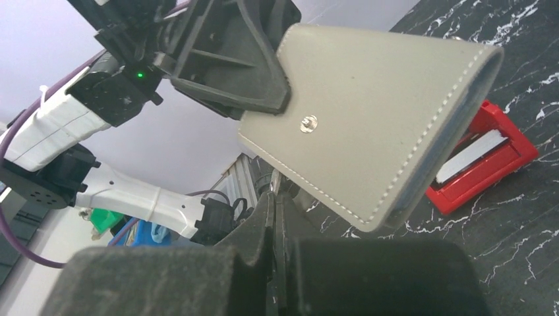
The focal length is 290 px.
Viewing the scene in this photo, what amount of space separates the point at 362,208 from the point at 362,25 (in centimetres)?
73.7

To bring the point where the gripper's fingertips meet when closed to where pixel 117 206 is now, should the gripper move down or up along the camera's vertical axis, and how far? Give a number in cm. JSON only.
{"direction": "down", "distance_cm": 5.5}

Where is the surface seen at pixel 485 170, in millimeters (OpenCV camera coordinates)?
(240, 12, 330)

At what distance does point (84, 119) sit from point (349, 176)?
12.86 inches

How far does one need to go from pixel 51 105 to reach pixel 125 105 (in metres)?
0.102

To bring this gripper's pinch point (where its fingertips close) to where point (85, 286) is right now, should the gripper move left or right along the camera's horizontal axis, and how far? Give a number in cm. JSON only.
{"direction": "left", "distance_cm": 1.9}

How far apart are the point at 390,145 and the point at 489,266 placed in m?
0.310

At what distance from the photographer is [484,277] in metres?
0.311

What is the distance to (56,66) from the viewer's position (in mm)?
619

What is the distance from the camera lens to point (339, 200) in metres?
0.108

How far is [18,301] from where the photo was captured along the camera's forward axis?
1750 mm

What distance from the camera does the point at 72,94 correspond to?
289 millimetres

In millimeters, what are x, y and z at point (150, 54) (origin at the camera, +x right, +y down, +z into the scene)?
(-119, -98, 261)

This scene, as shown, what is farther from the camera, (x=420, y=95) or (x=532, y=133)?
(x=532, y=133)

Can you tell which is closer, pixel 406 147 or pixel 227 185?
pixel 406 147

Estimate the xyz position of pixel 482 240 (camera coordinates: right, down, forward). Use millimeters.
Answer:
(236, 93, 330)

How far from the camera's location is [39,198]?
1.372ft

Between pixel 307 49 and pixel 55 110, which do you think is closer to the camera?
pixel 307 49

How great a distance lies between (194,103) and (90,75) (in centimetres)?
47.1

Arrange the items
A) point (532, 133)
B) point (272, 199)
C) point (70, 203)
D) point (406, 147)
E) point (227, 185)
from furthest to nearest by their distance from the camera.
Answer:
point (227, 185), point (70, 203), point (532, 133), point (272, 199), point (406, 147)

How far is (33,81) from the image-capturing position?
626 millimetres

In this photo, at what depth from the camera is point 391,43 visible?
11.5cm

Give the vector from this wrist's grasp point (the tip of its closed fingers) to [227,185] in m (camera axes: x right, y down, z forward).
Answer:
(-0.152, 0.054, 0.686)

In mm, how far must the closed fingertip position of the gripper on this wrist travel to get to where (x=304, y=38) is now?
86

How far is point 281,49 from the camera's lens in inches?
6.36

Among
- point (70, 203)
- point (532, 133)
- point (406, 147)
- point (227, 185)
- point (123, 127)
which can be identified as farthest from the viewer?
point (227, 185)
